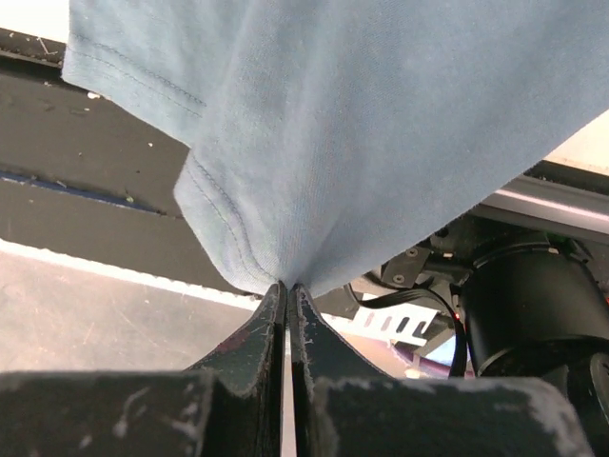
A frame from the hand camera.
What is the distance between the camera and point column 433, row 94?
around 6.0 in
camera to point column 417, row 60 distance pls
around 5.9 in
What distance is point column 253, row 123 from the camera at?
around 6.5 in
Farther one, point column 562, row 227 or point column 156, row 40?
point column 562, row 227
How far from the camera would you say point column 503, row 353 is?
around 6.6 in
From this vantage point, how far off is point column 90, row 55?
around 6.9 in
